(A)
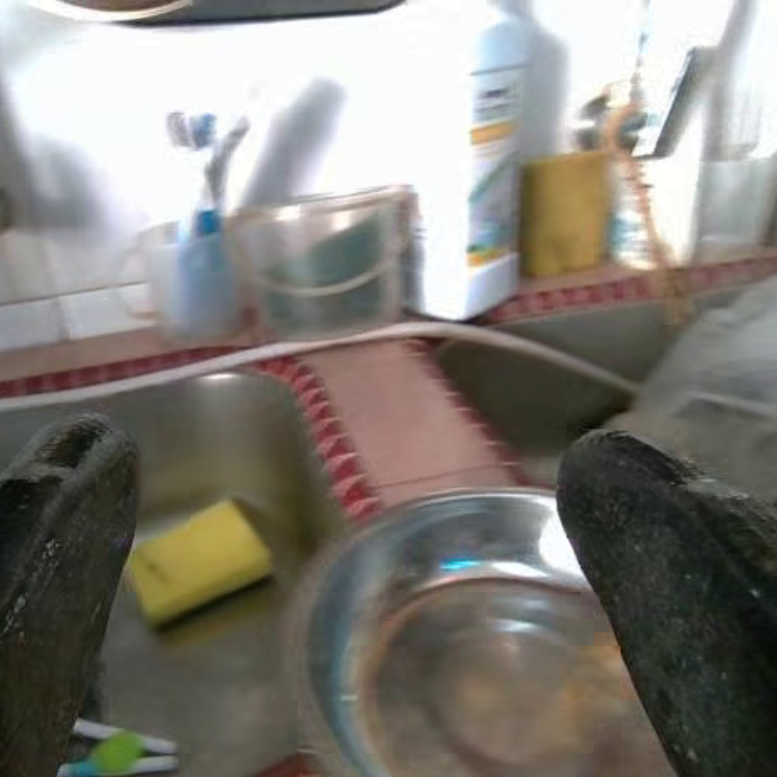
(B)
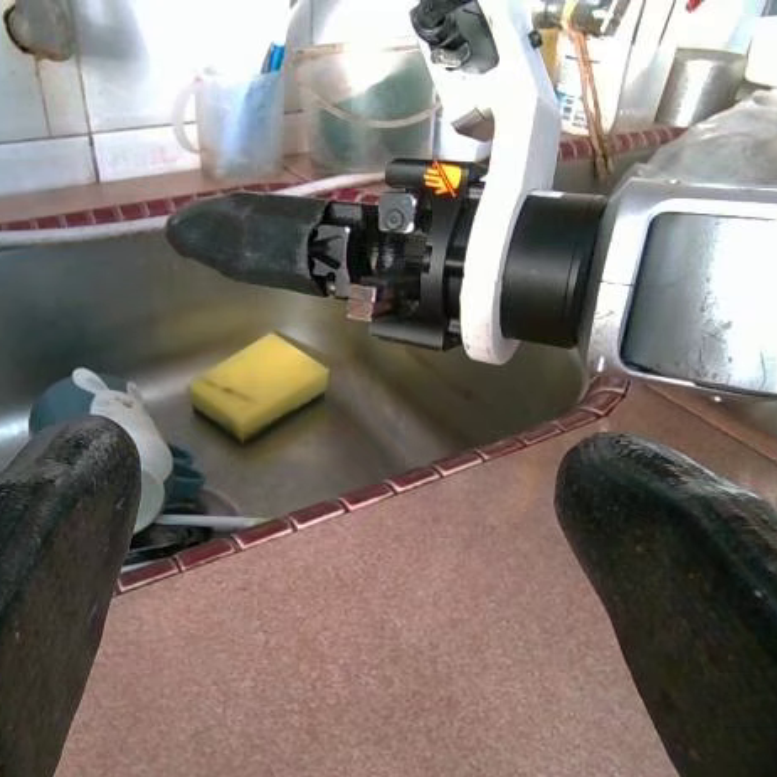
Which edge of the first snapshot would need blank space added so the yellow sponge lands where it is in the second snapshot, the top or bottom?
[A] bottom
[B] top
[A] bottom
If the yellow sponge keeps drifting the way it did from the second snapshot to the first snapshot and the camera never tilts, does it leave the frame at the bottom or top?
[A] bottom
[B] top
[A] bottom
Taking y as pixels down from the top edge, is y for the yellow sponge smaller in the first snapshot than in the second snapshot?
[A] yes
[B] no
[B] no
